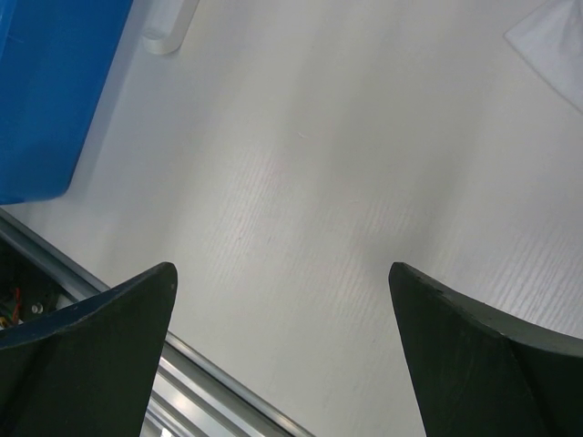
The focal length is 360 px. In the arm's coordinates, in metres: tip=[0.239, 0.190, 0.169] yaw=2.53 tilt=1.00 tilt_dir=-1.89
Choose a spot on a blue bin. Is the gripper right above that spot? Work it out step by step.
Blue bin: at (57, 43)
Going straight down, the gripper lands at: (362, 257)
Gap right in the image ≈ -0.285 m
Gap up in the image ≈ 0.206 m
Image right, in the arm's axes = (cos(yaw), sin(yaw)) = (cos(2.53), sin(2.53)) = (-0.819, 0.574)
Image up, in the arm's axes = (-sin(yaw), cos(yaw)) = (-0.574, -0.819)
Move = gap right * image right + gap up * image up = -0.285 * (-0.819, 0.574) + 0.206 * (-0.574, -0.819) = (0.115, -0.332) m
New position = tip + move = (0.239, 0.190) + (0.115, -0.332) = (0.354, -0.142) m
Length of the move = sqrt(0.115^2 + (-0.332)^2) = 0.351 m
Lined up (within 0.02 m)? 0.351 >= 0.02, so no
